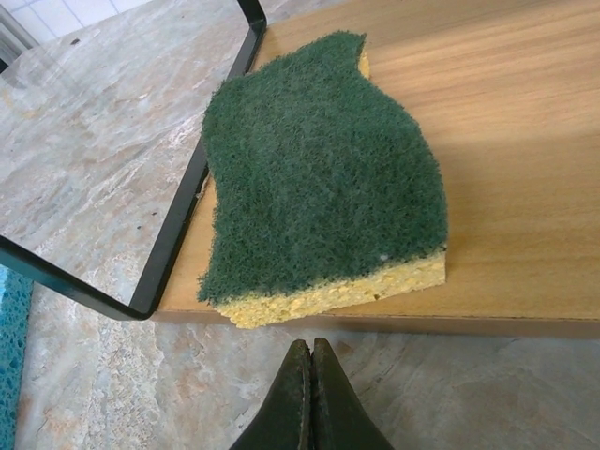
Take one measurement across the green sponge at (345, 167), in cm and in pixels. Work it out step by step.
True span ≈ 6.6 cm
Edges: (216, 197), (429, 149)
Apparent span = sqrt((429 - 216)^2 + (197 - 149)^2) = 218 px
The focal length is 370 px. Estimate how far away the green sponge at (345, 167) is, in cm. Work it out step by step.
Depth = focal length * true span / apparent span = 370 * 6.6 / 218 = 11.2 cm
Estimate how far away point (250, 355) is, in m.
0.12
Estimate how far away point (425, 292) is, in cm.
10.0
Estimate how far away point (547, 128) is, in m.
0.11
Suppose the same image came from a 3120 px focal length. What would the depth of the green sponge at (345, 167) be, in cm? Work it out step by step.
Depth = focal length * true span / apparent span = 3120 * 6.6 / 218 = 94.5 cm
